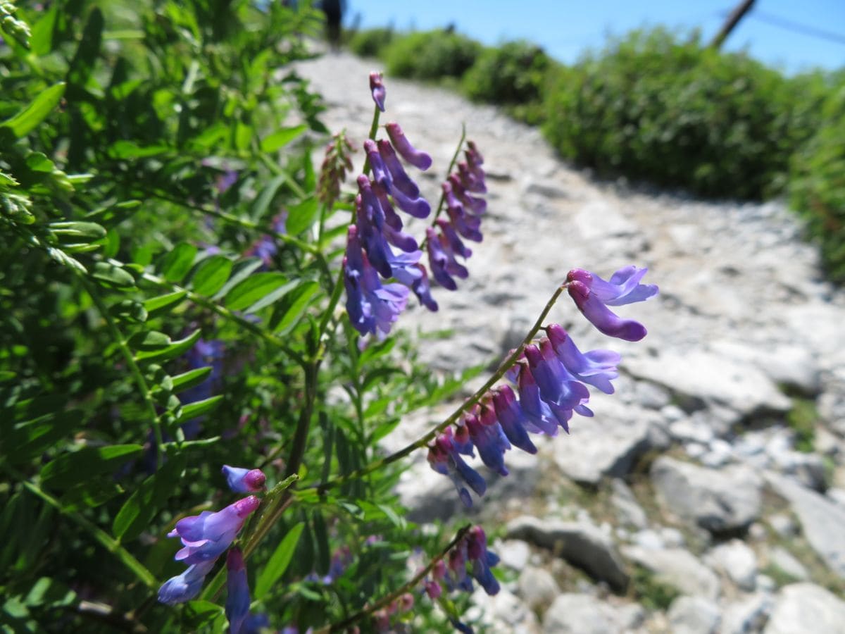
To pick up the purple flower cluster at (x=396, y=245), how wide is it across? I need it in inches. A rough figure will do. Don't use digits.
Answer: one inch
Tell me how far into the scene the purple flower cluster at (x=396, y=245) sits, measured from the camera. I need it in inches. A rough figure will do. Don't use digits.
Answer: seven inches
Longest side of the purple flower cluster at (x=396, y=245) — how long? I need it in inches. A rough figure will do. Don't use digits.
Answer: two inches
